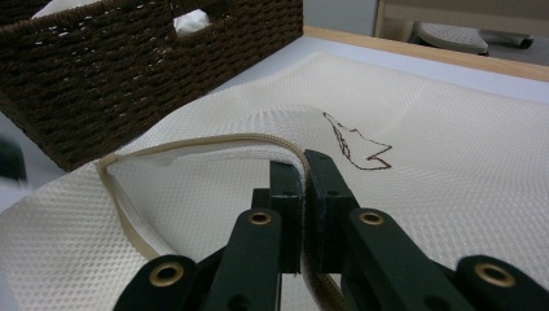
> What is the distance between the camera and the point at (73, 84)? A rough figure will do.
0.23 meters
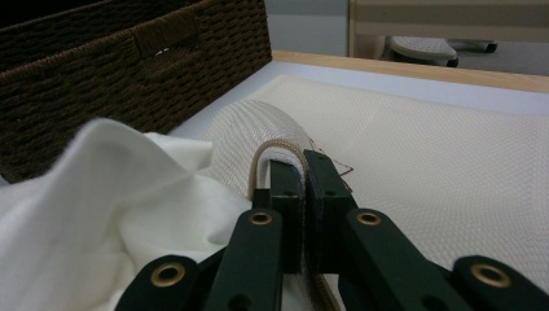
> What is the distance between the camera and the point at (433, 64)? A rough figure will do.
1.47 meters
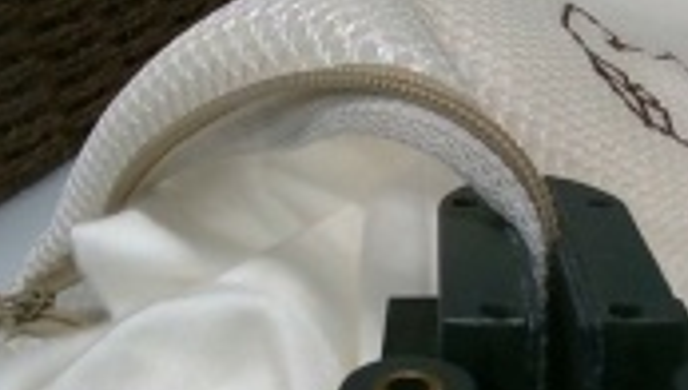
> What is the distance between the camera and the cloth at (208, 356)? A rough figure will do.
0.15 meters
